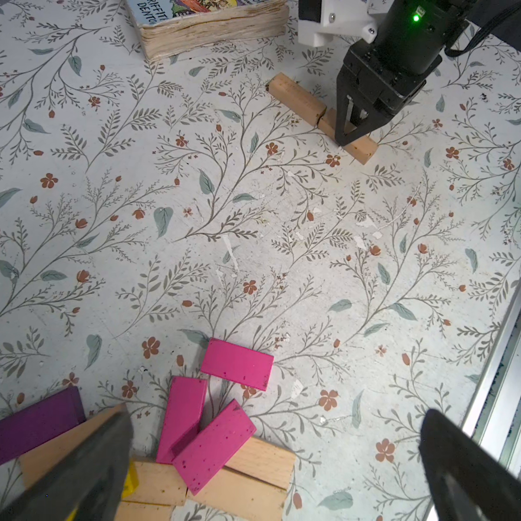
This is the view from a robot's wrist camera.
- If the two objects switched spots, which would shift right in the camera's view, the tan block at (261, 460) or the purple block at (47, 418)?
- the purple block
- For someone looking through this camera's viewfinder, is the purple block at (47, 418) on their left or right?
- left
